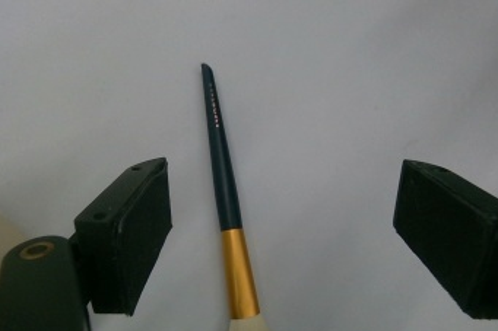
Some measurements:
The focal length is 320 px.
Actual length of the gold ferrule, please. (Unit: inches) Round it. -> 2
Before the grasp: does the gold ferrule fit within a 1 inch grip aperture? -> yep
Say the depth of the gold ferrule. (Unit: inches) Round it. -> 7
